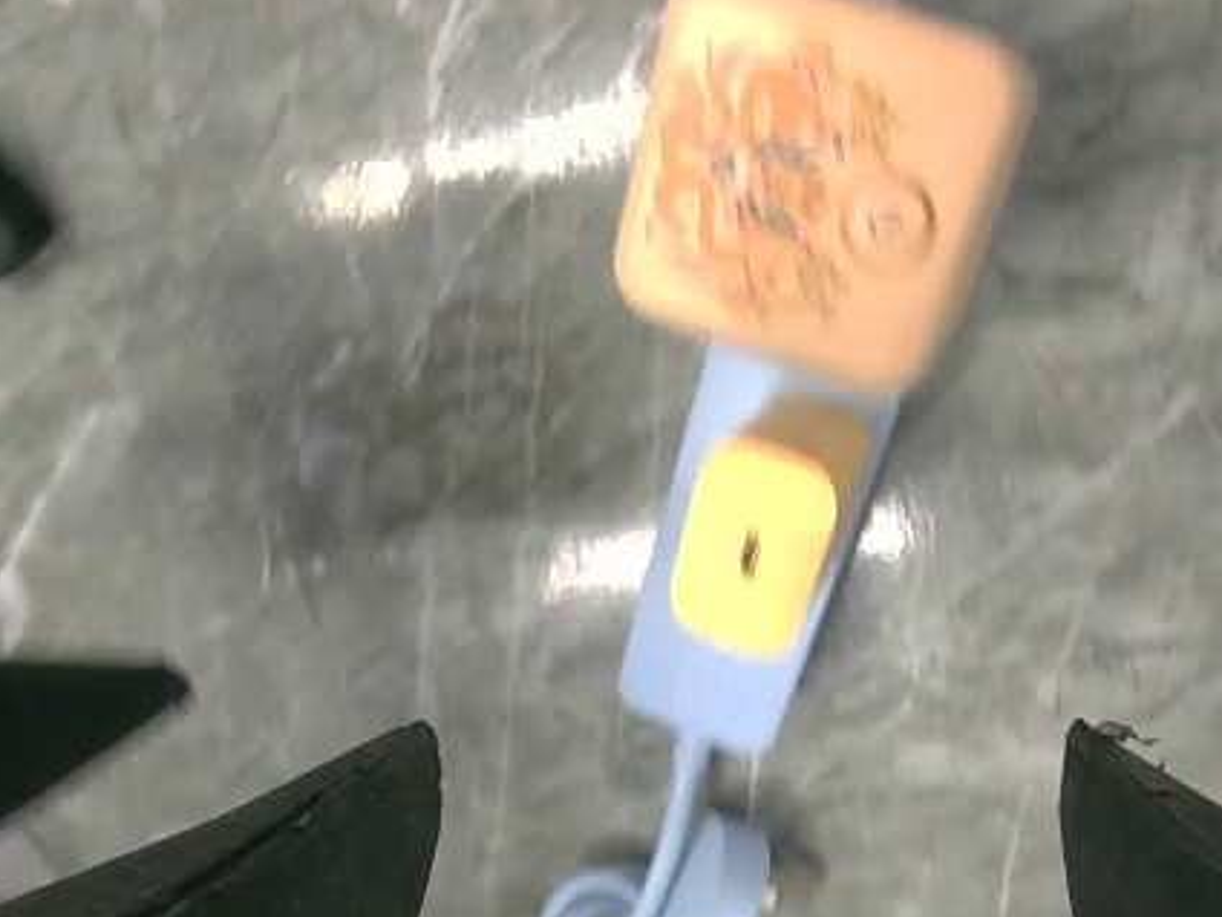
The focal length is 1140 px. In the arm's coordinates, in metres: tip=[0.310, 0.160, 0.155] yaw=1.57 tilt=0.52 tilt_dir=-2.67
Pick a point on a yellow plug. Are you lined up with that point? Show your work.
Yellow plug: at (762, 537)
Going straight down, the gripper lands at: (916, 458)
Gap right in the picture ≈ -0.019 m
Gap up in the picture ≈ 0.002 m
Picture right, in the arm's axes = (cos(yaw), sin(yaw)) = (cos(1.57), sin(1.57)) = (0.001, 1.000)
Picture up, in the arm's axes = (-sin(yaw), cos(yaw)) = (-1.000, 0.001)
Move = gap right × picture right + gap up × picture up = -0.019 × (0.001, 1.000) + 0.002 × (-1.000, 0.001) = (-0.002, -0.019) m
Target = tip + move = (0.310, 0.160) + (-0.002, -0.019) = (0.308, 0.141) m
Distance to move = √((-0.002)² + (-0.019)²) = 0.019 m
Lined up (within 0.02 m)? 0.019 < 0.02, so yes
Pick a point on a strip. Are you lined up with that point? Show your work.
Strip: at (727, 676)
Going straight down, the gripper lands at: (916, 458)
Gap right in the picture ≈ -0.041 m
Gap up in the picture ≈ -0.051 m
Picture right, in the arm's axes = (cos(yaw), sin(yaw)) = (cos(1.57), sin(1.57)) = (0.001, 1.000)
Picture up, in the arm's axes = (-sin(yaw), cos(yaw)) = (-1.000, 0.001)
Move = gap right × picture right + gap up × picture up = -0.041 × (0.001, 1.000) + (-0.051) × (-1.000, 0.001) = (0.051, -0.041) m
Target = tip + move = (0.310, 0.160) + (0.051, -0.041) = (0.361, 0.119) m
Distance to move = √(0.051² + (-0.041)²) = 0.065 m
Lined up (within 0.02 m)? 0.065 ≥ 0.02, so no
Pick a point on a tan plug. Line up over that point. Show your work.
Tan plug: at (819, 174)
Going straight down, the gripper lands at: (916, 458)
Gap right in the picture ≈ -0.005 m
Gap up in the picture ≈ 0.069 m
Picture right, in the arm's axes = (cos(yaw), sin(yaw)) = (cos(1.57), sin(1.57)) = (0.001, 1.000)
Picture up, in the arm's axes = (-sin(yaw), cos(yaw)) = (-1.000, 0.001)
Move = gap right × picture right + gap up × picture up = -0.005 × (0.001, 1.000) + 0.069 × (-1.000, 0.001) = (-0.069, -0.005) m
Target = tip + move = (0.310, 0.160) + (-0.069, -0.005) = (0.241, 0.155) m
Distance to move = √((-0.069)² + (-0.005)²) = 0.069 m
Already lined up (within 0.02 m)? 0.069 ≥ 0.02, so no
